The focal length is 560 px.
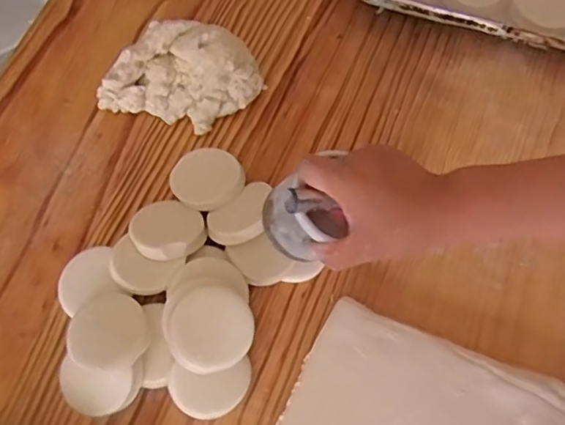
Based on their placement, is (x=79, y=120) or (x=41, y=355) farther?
(x=79, y=120)

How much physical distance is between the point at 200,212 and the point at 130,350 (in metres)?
0.151

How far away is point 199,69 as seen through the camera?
595 mm

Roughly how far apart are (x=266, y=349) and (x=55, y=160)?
0.299 meters

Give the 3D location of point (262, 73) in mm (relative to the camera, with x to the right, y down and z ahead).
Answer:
(-23, -160, 649)

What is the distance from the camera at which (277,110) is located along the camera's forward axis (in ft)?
2.100

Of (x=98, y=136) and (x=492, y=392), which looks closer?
(x=492, y=392)

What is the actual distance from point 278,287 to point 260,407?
0.377ft

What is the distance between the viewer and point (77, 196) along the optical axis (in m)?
0.589

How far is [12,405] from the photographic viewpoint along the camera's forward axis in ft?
1.690

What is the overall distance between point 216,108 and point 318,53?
14.4cm

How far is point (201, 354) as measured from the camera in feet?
1.605

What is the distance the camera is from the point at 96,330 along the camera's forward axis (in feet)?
1.669

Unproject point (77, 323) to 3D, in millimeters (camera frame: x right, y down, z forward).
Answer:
(-186, 100, 509)

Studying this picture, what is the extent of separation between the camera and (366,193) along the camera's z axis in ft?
1.296

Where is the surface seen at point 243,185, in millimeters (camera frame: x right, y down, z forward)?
(-41, -29, 585)

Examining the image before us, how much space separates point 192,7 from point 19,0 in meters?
0.910

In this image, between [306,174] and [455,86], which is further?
[455,86]

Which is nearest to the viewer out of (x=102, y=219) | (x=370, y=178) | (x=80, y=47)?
(x=370, y=178)

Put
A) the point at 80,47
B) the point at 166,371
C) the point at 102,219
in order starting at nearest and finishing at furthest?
the point at 166,371, the point at 102,219, the point at 80,47

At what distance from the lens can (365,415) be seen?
0.516m

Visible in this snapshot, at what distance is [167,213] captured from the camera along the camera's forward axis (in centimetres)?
56.7

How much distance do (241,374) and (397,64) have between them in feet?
1.281
